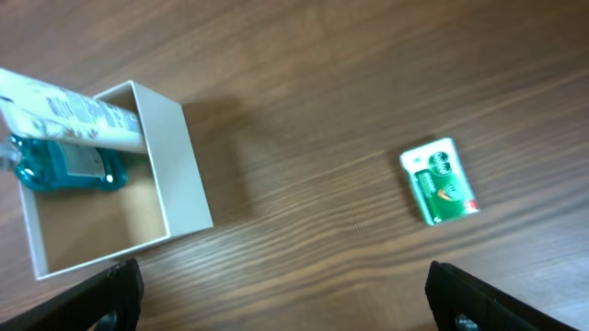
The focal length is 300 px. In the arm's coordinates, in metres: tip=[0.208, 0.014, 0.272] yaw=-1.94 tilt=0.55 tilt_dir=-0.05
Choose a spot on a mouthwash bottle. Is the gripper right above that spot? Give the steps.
Mouthwash bottle: pixel (51, 165)
Spot straight below the gripper: (335, 212)
Gap right in the picture ≈ -0.312 m
Gap up in the picture ≈ 0.055 m
Picture right, in the arm's axes = (cos(yaw), sin(yaw)) = (cos(-1.94), sin(-1.94)) = (-0.361, -0.933)
Picture up, in the arm's axes = (-sin(yaw), cos(yaw)) = (0.933, -0.361)
Move = gap right · picture right + gap up · picture up = -0.312 · (-0.361, -0.933) + 0.055 · (0.933, -0.361) = (0.164, 0.271) m
New position = tip + move = (0.208, 0.014) + (0.164, 0.271) = (0.372, 0.285) m
Distance to move = √(0.164² + 0.271²) = 0.317 m
Lined up (within 0.02 m)? 0.317 ≥ 0.02, so no
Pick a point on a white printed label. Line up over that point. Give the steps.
White printed label: pixel (83, 159)
Spot straight below the gripper: (335, 212)
Gap right in the picture ≈ -0.316 m
Gap up in the picture ≈ 0.065 m
Picture right, in the arm's axes = (cos(yaw), sin(yaw)) = (cos(-1.94), sin(-1.94)) = (-0.361, -0.933)
Picture up, in the arm's axes = (-sin(yaw), cos(yaw)) = (0.933, -0.361)
Move = gap right · picture right + gap up · picture up = -0.316 · (-0.361, -0.933) + 0.065 · (0.933, -0.361) = (0.175, 0.271) m
New position = tip + move = (0.208, 0.014) + (0.175, 0.271) = (0.383, 0.285) m
Distance to move = √(0.175² + 0.271²) = 0.323 m
Lined up before moving (within 0.02 m)? 0.323 ≥ 0.02, so no
